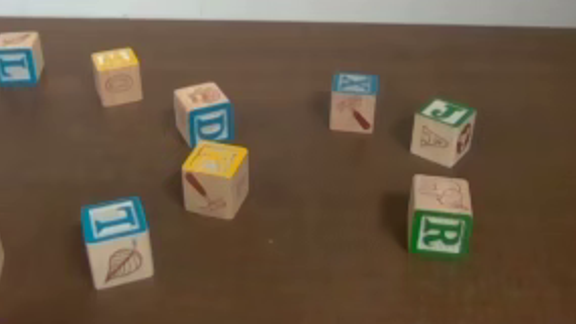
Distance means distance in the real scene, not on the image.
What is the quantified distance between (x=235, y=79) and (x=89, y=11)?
0.19 metres

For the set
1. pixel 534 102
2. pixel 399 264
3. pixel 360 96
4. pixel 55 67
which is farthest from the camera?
pixel 55 67

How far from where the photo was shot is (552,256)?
364mm

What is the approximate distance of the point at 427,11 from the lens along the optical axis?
61.5 centimetres

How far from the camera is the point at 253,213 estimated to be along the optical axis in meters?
0.39

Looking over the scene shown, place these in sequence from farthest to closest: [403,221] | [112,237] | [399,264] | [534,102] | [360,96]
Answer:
[534,102] > [360,96] > [403,221] > [399,264] > [112,237]

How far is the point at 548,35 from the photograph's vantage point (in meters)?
0.61

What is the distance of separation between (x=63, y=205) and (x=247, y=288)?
0.426 ft

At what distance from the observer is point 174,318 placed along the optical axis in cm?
32.4

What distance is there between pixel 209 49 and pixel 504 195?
287 mm

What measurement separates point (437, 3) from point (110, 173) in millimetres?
355

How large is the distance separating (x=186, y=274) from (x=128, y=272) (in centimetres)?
3.0

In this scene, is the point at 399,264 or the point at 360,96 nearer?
the point at 399,264

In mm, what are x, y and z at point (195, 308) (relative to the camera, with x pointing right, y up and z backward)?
(-45, -71, -329)

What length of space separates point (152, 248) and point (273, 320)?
0.08 metres

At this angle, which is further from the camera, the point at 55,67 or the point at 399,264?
the point at 55,67

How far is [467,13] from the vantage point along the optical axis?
2.022 ft

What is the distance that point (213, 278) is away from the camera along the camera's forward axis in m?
0.35

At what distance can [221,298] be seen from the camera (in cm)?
33.6

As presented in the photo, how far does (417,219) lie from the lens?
0.35 m

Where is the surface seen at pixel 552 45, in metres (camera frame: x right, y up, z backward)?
(0.240, 0.106, -0.587)

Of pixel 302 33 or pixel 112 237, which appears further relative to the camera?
pixel 302 33

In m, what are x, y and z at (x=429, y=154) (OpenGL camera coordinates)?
(0.093, 0.005, -0.434)
